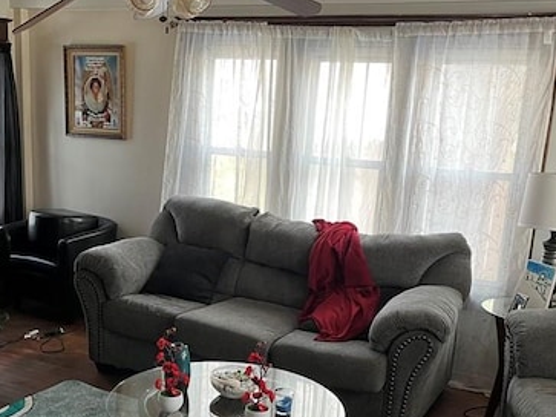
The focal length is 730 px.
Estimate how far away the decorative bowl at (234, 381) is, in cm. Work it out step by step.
Endpoints: (210, 382), (253, 382)
True size ~ 16.9 cm
Size in the image = 253 - 210 = 43 px
Depth = focal length * true size / size in the image = 730 * 16.9 / 43 = 286.9 cm
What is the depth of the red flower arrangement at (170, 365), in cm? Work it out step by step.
Endpoints: (171, 327), (175, 395)
True size ~ 26.6 cm
Size in the image = sqrt((175 - 171)**2 + (395 - 327)**2) = 68 px
Depth = focal length * true size / size in the image = 730 * 26.6 / 68 = 285.6 cm
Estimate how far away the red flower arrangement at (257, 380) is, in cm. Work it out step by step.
Endpoints: (259, 342), (259, 410)
True size ~ 26.2 cm
Size in the image = 410 - 342 = 68 px
Depth = focal length * true size / size in the image = 730 * 26.2 / 68 = 281.3 cm
